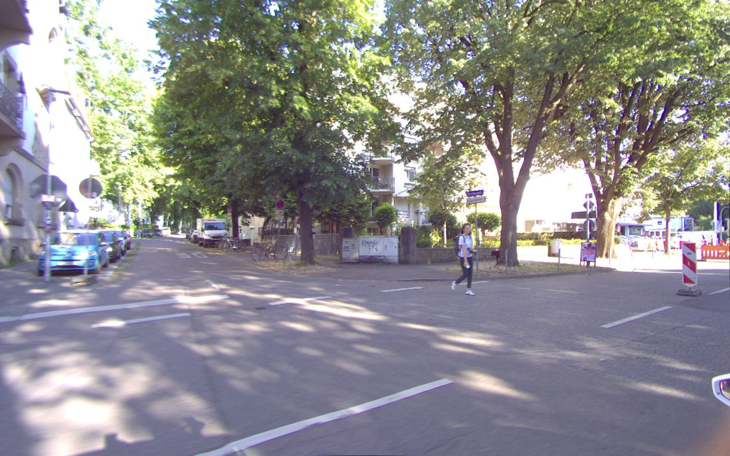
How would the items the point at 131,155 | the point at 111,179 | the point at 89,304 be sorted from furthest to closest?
the point at 131,155 > the point at 111,179 > the point at 89,304

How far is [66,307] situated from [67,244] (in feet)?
22.4

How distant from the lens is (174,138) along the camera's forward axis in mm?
24424

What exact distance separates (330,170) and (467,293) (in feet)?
24.0

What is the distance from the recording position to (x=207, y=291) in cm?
890

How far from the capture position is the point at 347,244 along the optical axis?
1651 centimetres

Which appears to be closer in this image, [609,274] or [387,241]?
[609,274]

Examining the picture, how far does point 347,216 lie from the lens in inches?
1044

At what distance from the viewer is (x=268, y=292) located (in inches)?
353

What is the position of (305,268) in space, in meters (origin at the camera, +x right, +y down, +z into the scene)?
(-2.36, 1.39, 14.18)

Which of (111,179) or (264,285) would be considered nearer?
(264,285)

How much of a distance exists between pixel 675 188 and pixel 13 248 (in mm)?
38141

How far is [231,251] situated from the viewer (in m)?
24.3

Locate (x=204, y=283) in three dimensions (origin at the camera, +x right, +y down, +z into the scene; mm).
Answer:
(-4448, 1385, 10180)

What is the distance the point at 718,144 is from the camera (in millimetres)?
24012

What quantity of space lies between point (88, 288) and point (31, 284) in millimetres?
2005

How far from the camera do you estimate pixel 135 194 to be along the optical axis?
5757 cm

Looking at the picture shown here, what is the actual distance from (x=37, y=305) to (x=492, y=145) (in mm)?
16809

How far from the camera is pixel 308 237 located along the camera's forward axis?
15.6 metres

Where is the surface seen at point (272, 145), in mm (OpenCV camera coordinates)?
(-3678, -3165, 14458)

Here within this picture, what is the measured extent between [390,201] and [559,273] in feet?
69.9

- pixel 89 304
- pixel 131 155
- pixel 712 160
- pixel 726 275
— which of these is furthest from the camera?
pixel 131 155

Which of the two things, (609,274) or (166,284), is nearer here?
(166,284)
